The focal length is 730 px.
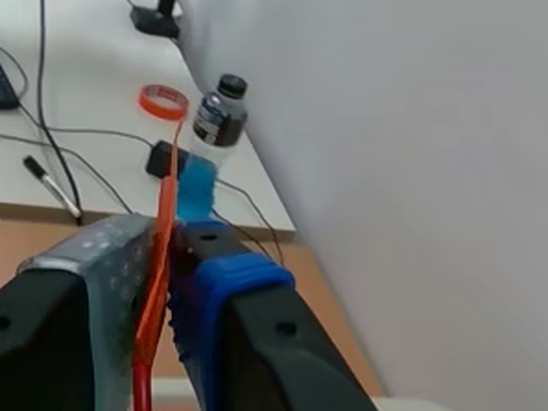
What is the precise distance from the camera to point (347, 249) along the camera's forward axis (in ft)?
3.438

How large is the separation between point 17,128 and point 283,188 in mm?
443

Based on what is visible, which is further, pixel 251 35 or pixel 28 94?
pixel 251 35

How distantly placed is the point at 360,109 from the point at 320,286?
26.4 cm

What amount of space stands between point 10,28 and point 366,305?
853 millimetres

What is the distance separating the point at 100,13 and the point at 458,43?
3.018ft

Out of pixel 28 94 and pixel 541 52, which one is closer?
pixel 541 52

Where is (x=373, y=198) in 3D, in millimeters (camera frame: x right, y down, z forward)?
(136, -9, 1009)

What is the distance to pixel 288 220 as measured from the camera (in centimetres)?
116.2

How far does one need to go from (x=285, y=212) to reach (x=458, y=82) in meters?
0.392

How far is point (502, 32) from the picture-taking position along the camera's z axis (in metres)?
0.823

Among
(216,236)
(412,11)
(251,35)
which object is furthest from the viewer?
(251,35)

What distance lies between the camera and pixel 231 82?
3.210ft

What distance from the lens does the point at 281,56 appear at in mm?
1290

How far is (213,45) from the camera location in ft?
5.162

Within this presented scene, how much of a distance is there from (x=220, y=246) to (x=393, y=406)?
1.693ft

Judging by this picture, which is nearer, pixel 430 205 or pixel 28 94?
pixel 430 205

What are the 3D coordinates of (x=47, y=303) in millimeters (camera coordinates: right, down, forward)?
(-30, 13, 92)

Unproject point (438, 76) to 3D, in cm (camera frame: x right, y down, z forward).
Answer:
(20.2, -16.0, 91.3)

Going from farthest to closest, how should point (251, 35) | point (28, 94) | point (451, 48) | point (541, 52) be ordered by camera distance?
point (251, 35) > point (28, 94) > point (451, 48) > point (541, 52)

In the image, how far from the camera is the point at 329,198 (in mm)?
1107

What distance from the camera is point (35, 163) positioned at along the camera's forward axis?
3.382ft

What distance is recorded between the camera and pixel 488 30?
0.841 m
